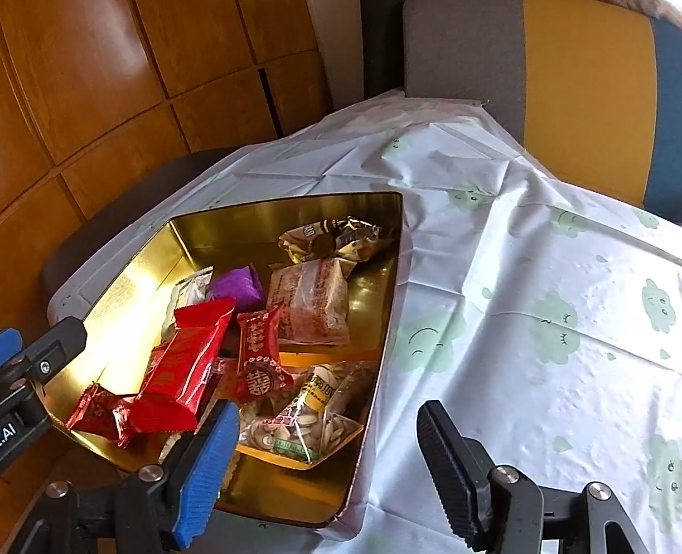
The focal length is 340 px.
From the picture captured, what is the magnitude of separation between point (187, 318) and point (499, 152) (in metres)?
0.490

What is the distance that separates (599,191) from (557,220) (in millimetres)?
640

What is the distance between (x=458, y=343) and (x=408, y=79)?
0.954 m

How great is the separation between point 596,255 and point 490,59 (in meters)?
0.758

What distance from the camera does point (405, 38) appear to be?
33.71 inches

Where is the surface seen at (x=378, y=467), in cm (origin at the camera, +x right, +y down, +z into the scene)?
(2.3, 10.7, 17.2)

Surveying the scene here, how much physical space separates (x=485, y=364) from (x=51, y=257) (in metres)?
0.878

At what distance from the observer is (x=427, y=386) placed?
0.208m

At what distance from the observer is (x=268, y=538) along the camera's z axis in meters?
0.146

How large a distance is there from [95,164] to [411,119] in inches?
30.52

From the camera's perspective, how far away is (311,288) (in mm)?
247

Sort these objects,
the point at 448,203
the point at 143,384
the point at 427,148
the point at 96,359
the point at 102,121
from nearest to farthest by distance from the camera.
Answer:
the point at 143,384, the point at 96,359, the point at 448,203, the point at 427,148, the point at 102,121

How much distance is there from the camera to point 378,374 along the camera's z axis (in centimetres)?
15.8

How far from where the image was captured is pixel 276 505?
0.524 ft

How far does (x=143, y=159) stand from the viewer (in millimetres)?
808

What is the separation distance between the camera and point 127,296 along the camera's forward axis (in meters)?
0.308

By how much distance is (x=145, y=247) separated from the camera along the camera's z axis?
0.333 m

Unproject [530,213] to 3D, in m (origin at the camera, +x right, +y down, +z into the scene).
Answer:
(0.204, -0.073, 0.325)

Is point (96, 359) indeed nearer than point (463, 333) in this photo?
No

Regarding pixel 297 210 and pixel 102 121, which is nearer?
pixel 297 210

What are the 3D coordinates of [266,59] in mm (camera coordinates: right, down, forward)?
(-261, -810, 1061)

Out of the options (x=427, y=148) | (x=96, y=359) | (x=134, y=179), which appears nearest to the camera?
(x=96, y=359)
